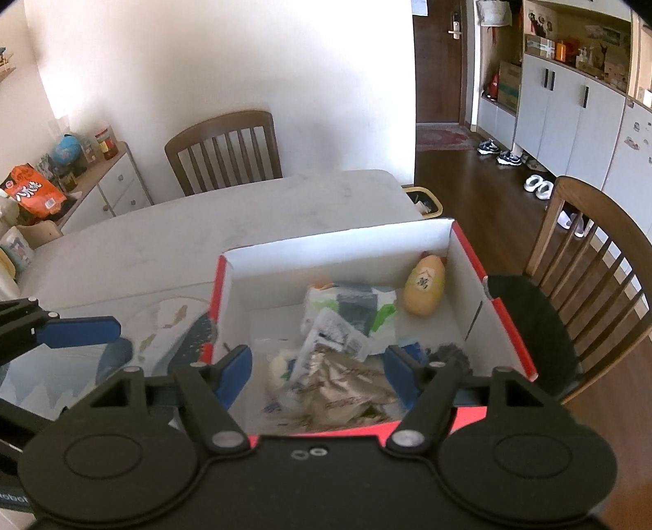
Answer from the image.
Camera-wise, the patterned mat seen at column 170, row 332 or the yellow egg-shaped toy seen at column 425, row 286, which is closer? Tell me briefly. It looks like the yellow egg-shaped toy is nearer.
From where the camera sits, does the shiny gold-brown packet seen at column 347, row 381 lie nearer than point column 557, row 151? yes
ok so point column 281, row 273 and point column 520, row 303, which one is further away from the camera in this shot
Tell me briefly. Point column 520, row 303 is the more distant one.
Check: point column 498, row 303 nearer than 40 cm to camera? yes
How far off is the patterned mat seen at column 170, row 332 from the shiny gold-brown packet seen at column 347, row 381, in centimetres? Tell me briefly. Around 28.7 cm, point to point.
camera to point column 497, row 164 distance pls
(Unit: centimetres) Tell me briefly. Depth: 216.0 cm.
